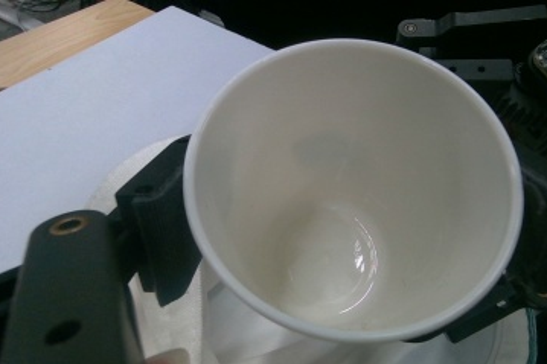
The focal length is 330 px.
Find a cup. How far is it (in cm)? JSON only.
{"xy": [355, 186], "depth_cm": 13.5}
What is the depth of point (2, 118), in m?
0.297
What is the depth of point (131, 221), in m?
0.074
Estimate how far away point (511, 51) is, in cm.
12.9
